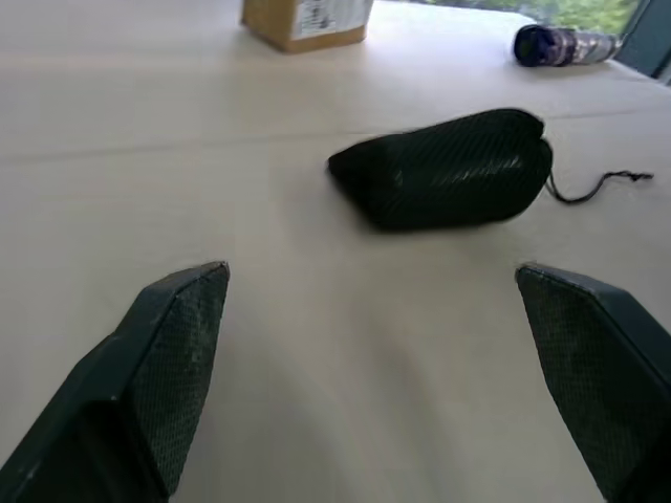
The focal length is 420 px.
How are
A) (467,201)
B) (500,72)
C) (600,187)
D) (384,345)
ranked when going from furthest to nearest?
(500,72), (600,187), (467,201), (384,345)

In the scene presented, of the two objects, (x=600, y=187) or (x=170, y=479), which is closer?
(x=170, y=479)

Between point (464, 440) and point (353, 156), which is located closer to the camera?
point (464, 440)

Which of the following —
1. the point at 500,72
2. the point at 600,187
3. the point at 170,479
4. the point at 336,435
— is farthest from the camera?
the point at 500,72

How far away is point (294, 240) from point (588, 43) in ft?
1.856

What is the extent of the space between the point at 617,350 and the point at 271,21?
0.396 m

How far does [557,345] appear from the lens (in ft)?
0.272

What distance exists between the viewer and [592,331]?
0.230 ft

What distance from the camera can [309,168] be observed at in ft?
0.801

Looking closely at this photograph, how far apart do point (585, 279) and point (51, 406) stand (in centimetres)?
9.4

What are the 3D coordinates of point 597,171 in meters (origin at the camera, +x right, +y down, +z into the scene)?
(0.204, -0.064, 0.316)

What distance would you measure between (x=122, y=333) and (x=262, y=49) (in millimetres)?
363

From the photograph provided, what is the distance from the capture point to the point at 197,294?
0.081 meters

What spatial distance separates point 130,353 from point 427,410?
11.1 cm

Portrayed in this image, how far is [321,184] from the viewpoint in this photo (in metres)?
0.234

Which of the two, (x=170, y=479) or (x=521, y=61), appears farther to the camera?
(x=521, y=61)

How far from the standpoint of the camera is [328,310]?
0.552ft

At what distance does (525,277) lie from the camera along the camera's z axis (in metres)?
0.098

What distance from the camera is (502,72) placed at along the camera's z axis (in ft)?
1.484

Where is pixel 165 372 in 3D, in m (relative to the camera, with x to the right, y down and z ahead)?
(-0.027, 0.019, 0.066)

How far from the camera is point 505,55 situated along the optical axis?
1.640ft

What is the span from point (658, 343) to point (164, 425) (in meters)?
0.079

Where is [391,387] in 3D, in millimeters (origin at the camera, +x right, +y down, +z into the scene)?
(21, 49, 149)
